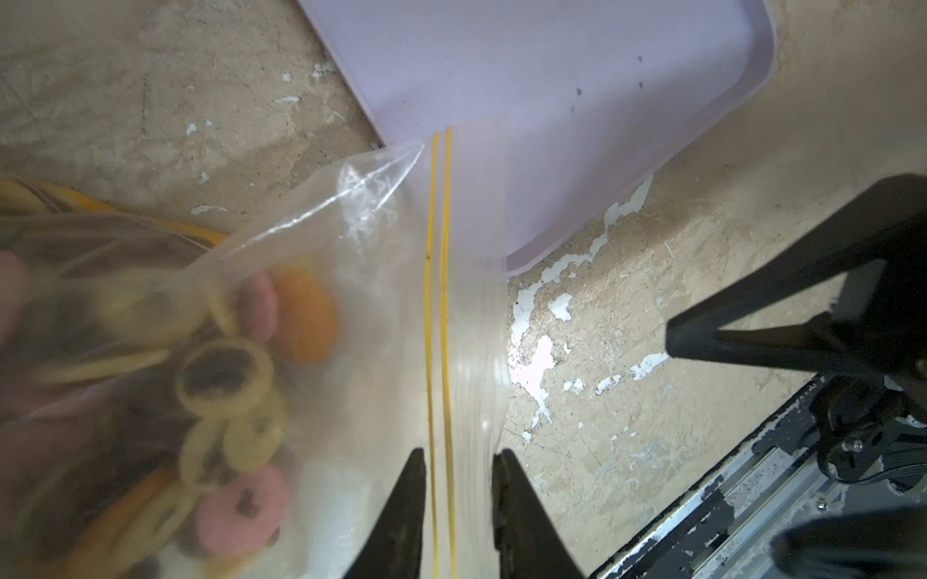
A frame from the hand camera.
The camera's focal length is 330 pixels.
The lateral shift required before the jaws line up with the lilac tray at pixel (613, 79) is nine centimetres right.
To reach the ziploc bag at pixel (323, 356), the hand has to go left.
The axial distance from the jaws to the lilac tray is seventeen centimetres.
